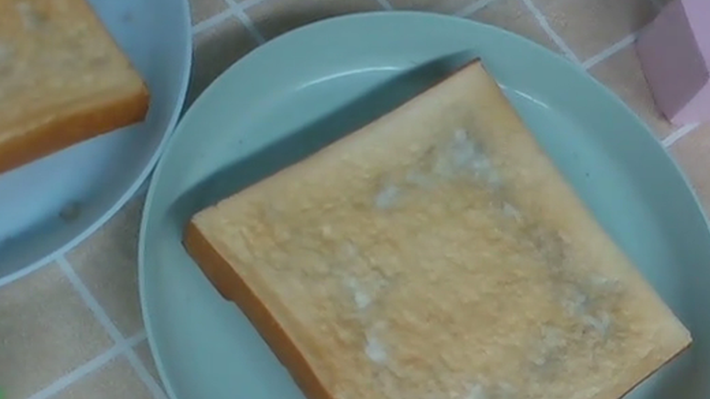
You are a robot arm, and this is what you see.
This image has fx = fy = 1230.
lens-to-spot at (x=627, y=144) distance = 415 millimetres
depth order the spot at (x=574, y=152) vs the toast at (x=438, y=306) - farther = the spot at (x=574, y=152)
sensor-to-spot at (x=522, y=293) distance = 373 millimetres
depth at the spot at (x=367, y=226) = 370 millimetres
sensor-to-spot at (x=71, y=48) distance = 370 millimetres
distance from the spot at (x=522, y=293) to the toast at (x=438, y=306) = 28 millimetres
